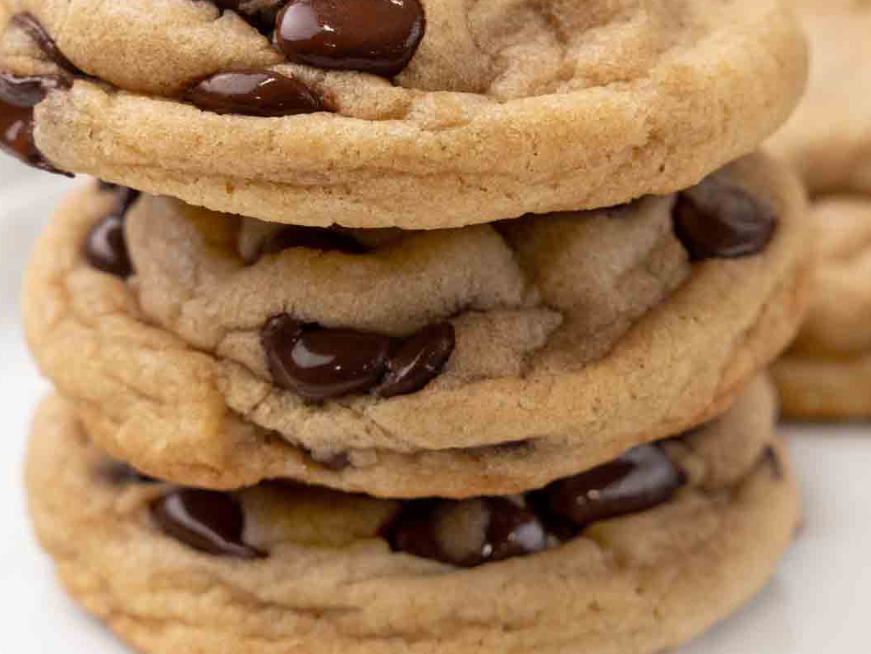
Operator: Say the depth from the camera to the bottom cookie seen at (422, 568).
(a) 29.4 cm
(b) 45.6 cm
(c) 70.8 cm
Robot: a
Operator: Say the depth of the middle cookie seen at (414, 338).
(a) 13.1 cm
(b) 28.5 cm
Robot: b
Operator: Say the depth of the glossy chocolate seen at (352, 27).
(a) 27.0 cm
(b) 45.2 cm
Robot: a
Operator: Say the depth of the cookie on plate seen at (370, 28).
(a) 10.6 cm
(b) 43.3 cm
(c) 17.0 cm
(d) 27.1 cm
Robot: d
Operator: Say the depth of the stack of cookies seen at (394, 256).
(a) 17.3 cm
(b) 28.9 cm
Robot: b
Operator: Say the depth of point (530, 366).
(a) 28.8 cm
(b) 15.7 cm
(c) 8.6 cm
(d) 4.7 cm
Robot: a
